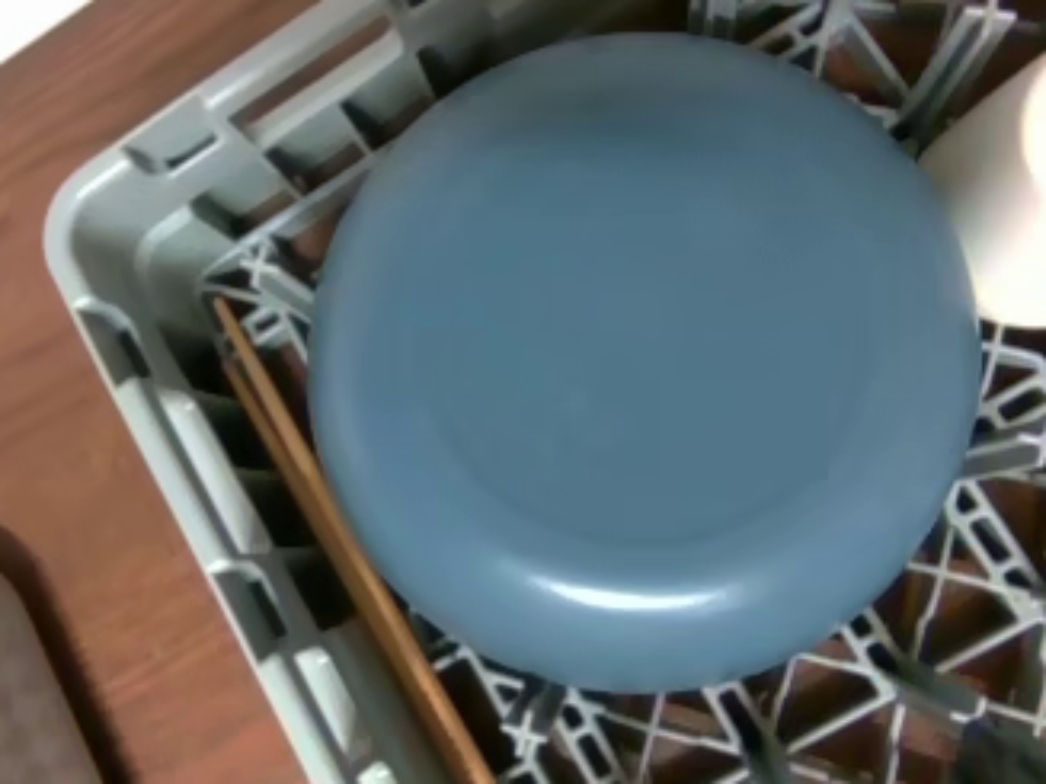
object width the light-blue bowl (cm): 17.8
